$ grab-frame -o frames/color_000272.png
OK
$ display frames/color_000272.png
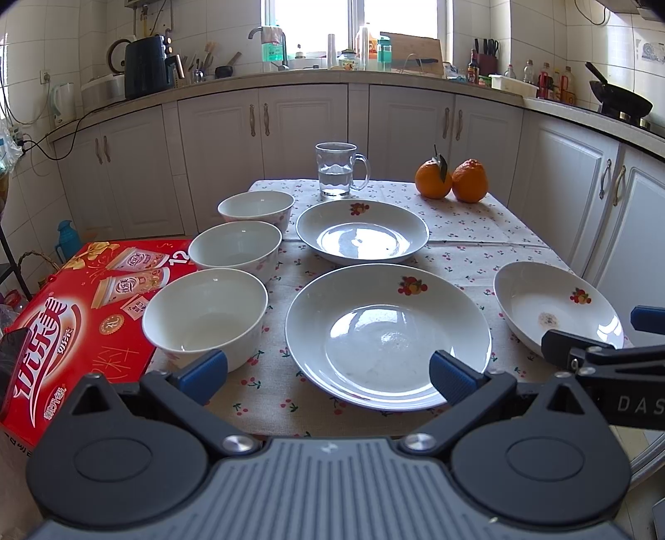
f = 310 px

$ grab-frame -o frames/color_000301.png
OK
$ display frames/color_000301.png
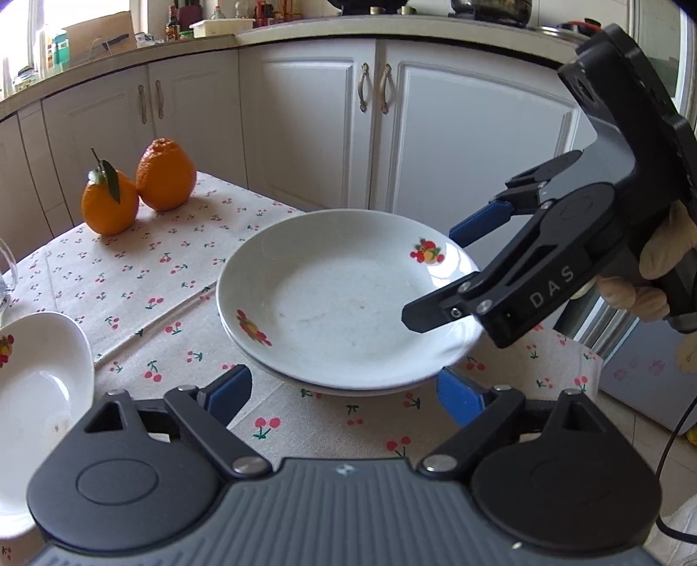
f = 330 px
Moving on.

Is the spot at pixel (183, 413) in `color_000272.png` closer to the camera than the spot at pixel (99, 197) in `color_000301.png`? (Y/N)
Y.
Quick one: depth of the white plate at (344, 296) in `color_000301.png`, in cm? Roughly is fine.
About 23 cm.
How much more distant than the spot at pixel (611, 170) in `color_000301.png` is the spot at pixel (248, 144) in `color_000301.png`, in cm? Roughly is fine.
About 109 cm.
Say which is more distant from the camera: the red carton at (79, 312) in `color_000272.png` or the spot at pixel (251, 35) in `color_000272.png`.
The spot at pixel (251, 35) in `color_000272.png`.
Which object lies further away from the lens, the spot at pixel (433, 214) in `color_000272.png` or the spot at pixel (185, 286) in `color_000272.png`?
The spot at pixel (433, 214) in `color_000272.png`.
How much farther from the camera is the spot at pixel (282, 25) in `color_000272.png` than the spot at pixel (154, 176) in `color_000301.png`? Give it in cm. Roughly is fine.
99 cm.
